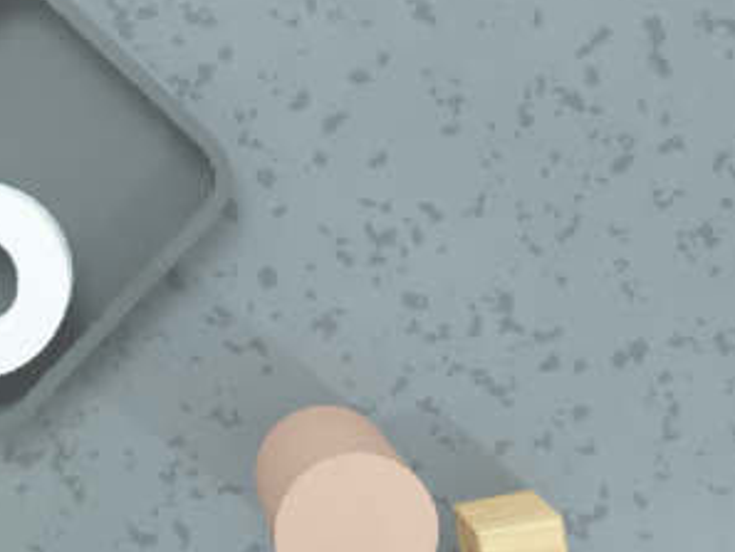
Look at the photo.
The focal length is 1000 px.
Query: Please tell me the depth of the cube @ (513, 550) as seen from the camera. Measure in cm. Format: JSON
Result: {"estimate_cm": 34.7}
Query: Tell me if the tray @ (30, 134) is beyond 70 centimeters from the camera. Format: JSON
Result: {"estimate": false}
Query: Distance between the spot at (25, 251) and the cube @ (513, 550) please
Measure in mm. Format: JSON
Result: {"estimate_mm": 187}
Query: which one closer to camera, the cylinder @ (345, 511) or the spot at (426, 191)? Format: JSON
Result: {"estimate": "cylinder @ (345, 511)"}
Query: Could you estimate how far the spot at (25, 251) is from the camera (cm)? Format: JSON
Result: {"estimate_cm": 30.6}
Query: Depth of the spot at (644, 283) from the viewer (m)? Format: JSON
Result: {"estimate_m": 0.376}
